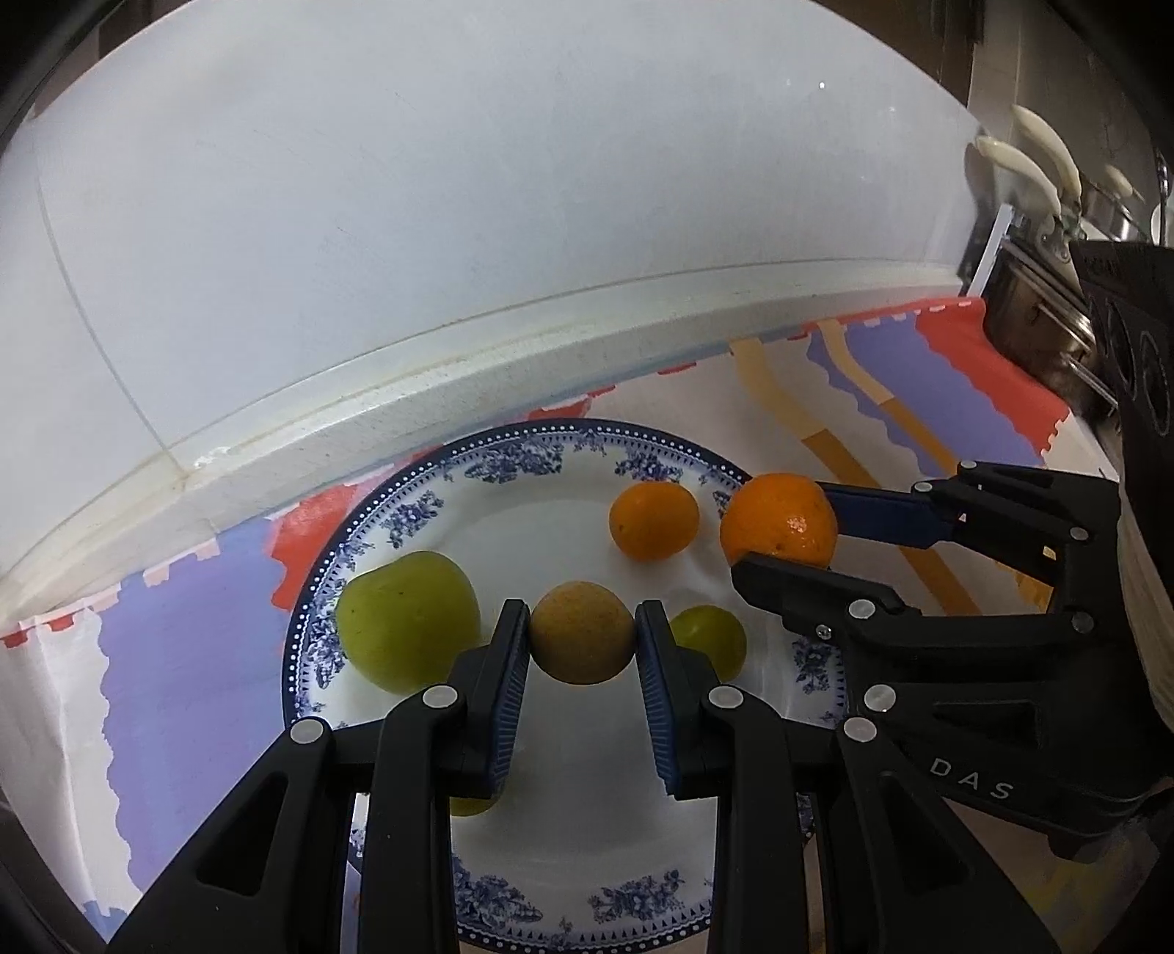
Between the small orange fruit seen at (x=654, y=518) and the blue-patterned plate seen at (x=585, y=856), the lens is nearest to the blue-patterned plate.
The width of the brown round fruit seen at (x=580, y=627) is 26 millimetres.
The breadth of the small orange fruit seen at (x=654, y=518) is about 35 millimetres.
